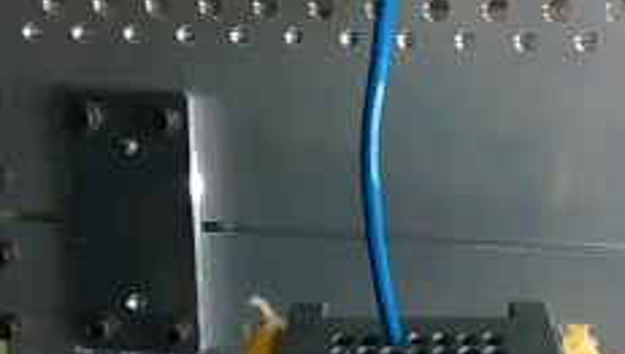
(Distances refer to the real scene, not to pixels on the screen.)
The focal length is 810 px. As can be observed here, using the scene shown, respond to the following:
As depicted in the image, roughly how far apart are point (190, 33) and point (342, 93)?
60 millimetres

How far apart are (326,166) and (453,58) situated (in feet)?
0.195

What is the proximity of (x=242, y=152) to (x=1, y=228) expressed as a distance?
0.104 m

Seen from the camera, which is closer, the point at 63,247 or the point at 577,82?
the point at 577,82

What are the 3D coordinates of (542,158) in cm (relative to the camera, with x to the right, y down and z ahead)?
(7.9, -0.7, 27.6)

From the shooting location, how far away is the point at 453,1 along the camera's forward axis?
0.277 meters

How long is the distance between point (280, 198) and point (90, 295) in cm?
8.6

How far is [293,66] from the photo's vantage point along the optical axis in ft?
0.967

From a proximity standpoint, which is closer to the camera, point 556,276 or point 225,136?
point 556,276

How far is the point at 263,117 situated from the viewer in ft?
0.985

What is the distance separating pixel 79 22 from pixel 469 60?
0.142 meters

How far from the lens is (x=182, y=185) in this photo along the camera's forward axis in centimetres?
30.8

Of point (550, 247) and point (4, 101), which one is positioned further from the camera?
point (4, 101)

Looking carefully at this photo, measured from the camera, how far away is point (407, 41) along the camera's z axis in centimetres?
28.7

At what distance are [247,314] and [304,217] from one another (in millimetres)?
45

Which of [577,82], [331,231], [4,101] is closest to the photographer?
[577,82]

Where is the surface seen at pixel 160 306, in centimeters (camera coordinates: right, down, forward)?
(-5.8, 5.0, 31.7)

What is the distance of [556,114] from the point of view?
0.272m

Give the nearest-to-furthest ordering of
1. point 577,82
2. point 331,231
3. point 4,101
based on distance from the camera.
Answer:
point 577,82 → point 331,231 → point 4,101

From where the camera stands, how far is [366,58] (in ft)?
0.944

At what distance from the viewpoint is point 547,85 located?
0.272 meters

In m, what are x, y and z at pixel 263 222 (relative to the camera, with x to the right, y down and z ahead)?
(-0.018, 0.017, 0.306)

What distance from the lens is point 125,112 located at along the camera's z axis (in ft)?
1.018
